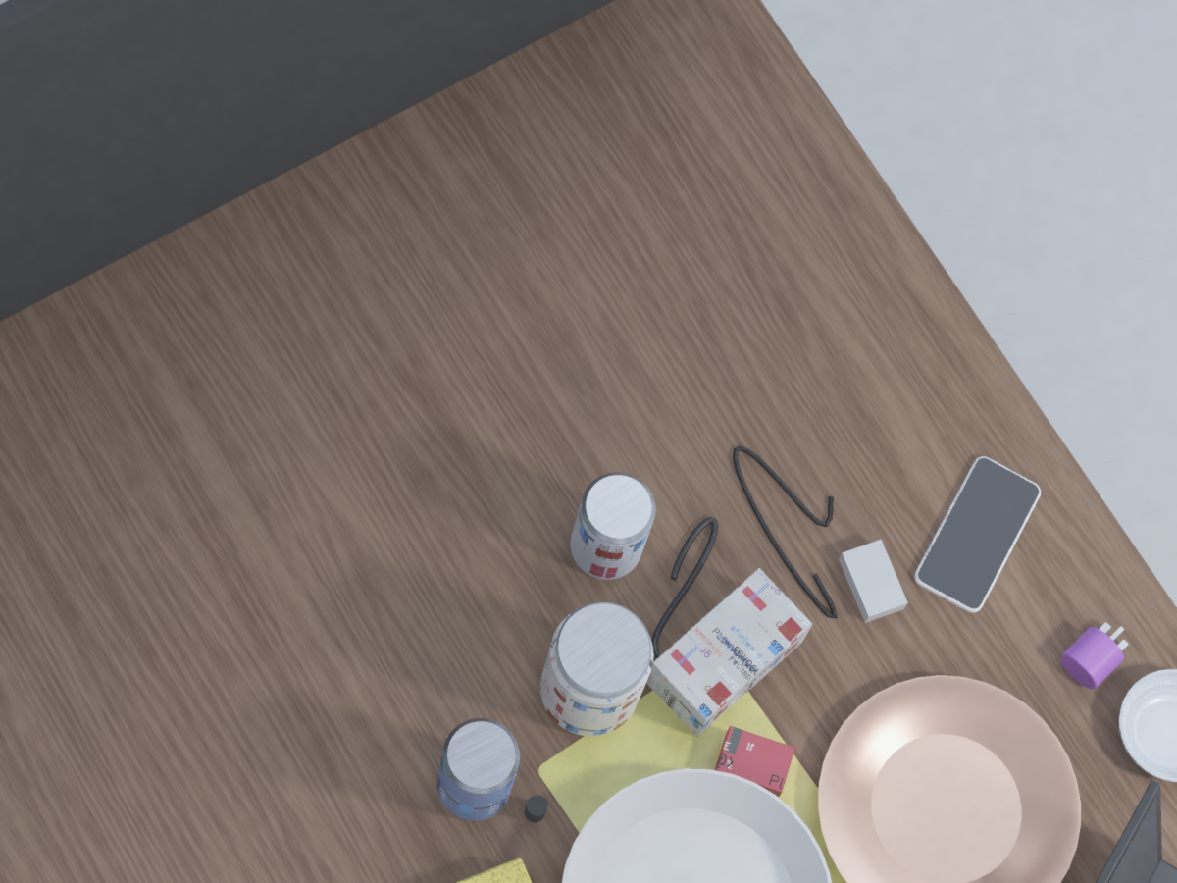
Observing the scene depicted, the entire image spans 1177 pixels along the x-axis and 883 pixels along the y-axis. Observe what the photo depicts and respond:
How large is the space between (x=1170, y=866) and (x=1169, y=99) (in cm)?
124.2

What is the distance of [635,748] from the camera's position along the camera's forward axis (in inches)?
107.44

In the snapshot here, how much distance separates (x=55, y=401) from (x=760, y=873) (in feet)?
2.526

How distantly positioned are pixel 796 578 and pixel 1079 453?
81.9cm

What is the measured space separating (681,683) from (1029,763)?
331mm

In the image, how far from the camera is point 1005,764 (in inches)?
108.25

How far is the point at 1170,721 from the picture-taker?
109.34 inches

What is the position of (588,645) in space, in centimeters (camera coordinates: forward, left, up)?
(260.6, 0.0, -17.4)

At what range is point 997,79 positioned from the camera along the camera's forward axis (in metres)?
3.654

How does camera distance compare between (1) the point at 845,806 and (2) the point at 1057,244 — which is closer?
(1) the point at 845,806

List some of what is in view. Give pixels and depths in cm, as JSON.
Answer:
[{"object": "box", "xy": [755, 758], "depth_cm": 271.0}, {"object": "cap", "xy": [536, 808], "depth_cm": 267.4}]

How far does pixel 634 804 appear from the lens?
8.811 ft

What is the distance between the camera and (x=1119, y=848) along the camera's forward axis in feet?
8.347

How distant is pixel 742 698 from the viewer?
2.753m

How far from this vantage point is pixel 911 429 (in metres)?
2.851

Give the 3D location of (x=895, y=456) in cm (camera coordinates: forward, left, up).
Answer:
(284.0, -28.6, -1.4)

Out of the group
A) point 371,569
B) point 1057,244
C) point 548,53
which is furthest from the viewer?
point 1057,244

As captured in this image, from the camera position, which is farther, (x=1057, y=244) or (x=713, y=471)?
(x=1057, y=244)
